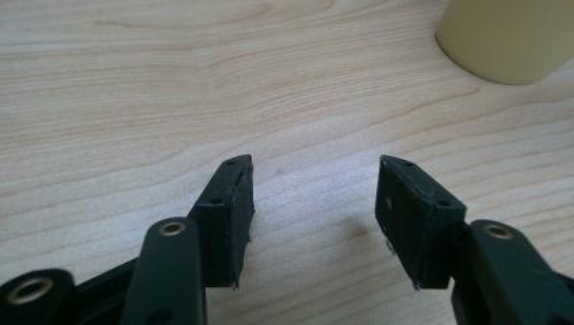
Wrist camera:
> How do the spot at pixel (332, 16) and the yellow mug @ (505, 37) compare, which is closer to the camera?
yellow mug @ (505, 37)
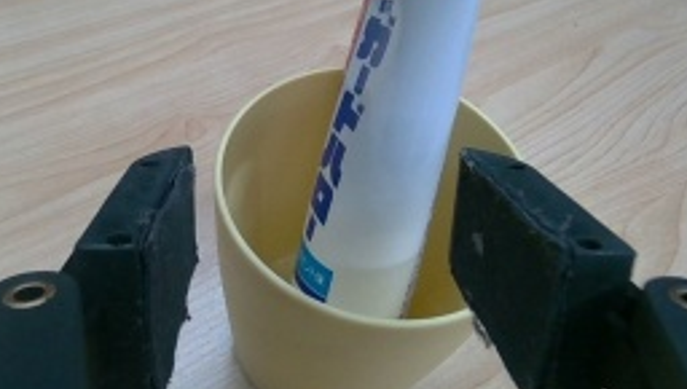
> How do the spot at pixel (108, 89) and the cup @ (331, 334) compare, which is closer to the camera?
cup @ (331, 334)
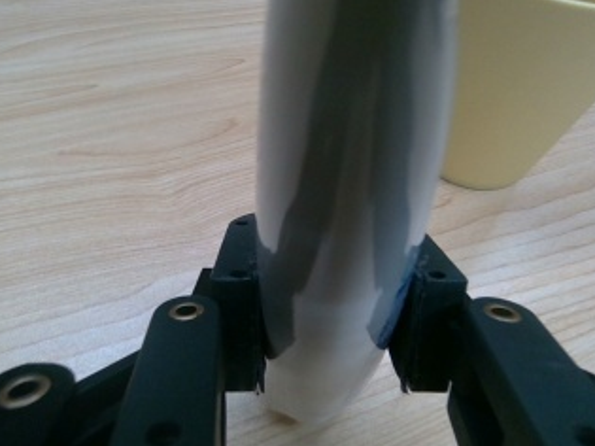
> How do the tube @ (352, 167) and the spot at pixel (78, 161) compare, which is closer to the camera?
tube @ (352, 167)
